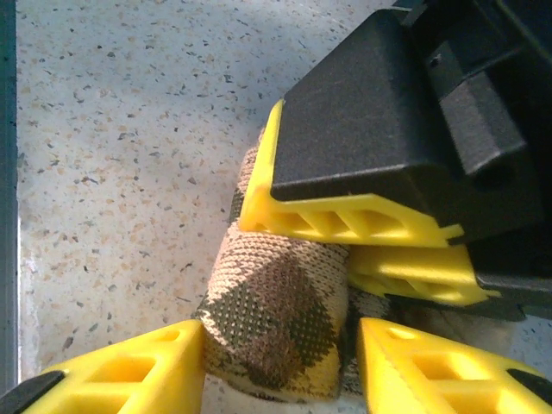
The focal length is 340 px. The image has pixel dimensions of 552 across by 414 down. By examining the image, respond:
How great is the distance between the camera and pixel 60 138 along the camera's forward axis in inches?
5.11

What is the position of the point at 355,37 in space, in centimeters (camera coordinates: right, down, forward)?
(2.0, -4.4, 8.5)

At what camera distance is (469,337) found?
0.457 ft

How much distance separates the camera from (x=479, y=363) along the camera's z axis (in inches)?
2.56

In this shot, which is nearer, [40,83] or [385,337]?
[385,337]

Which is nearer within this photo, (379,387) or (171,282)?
(379,387)

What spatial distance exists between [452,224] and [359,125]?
0.082 ft

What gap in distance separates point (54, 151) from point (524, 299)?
15.4 cm

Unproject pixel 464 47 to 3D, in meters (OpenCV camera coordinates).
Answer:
(0.040, -0.035, 0.071)

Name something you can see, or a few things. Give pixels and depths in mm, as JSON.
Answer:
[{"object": "argyle sock", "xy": [276, 323], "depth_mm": 85}]

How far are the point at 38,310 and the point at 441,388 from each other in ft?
0.38

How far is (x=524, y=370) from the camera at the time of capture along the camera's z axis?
0.06 m

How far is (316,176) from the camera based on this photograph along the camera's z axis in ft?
0.22

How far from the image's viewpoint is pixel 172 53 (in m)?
0.16

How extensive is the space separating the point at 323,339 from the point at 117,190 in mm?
93

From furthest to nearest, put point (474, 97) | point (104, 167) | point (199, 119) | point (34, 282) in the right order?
1. point (199, 119)
2. point (104, 167)
3. point (34, 282)
4. point (474, 97)

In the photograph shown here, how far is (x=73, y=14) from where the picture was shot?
15.5 centimetres

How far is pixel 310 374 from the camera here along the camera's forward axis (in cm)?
8.5
